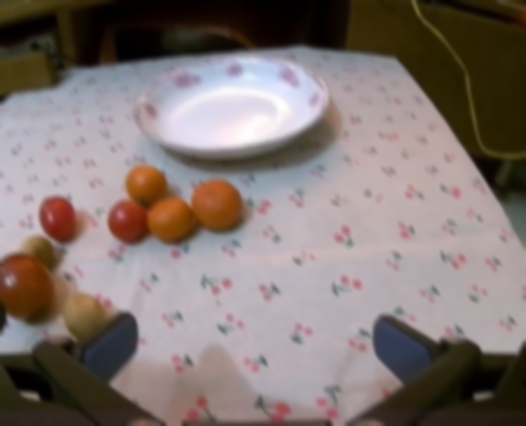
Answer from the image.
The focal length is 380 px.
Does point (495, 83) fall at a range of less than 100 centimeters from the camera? yes
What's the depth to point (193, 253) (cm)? 25 centimeters
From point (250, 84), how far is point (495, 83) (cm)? 39 centimeters
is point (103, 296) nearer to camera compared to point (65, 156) yes
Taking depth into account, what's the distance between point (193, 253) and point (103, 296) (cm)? 7 centimeters
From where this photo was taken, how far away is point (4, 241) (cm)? 26 centimeters
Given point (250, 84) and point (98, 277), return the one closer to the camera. point (98, 277)
